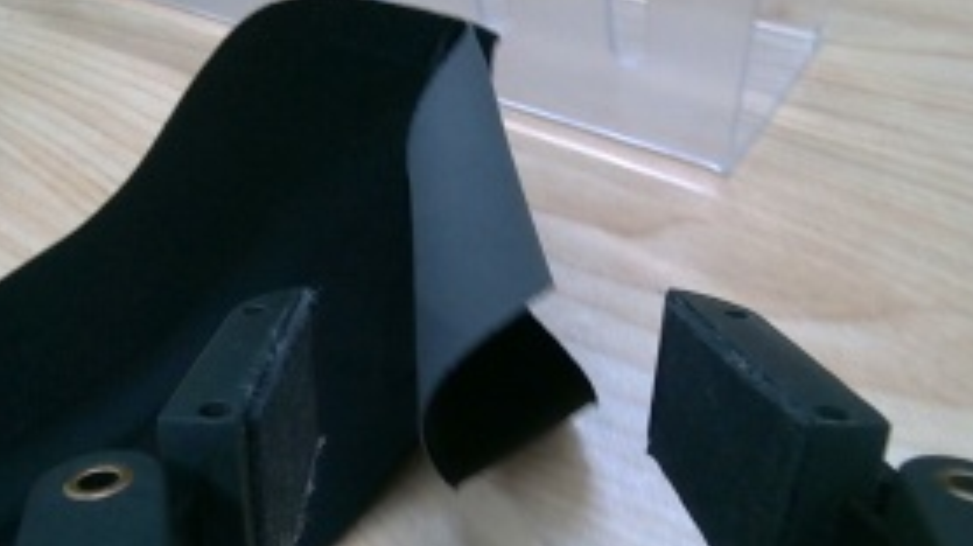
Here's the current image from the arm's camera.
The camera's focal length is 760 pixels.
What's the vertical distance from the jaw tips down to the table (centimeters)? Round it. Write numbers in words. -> Five centimetres
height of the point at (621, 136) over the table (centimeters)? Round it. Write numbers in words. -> Zero centimetres
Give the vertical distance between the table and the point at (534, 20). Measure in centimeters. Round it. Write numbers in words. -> Three centimetres
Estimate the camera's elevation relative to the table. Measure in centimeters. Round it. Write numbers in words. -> Fifteen centimetres
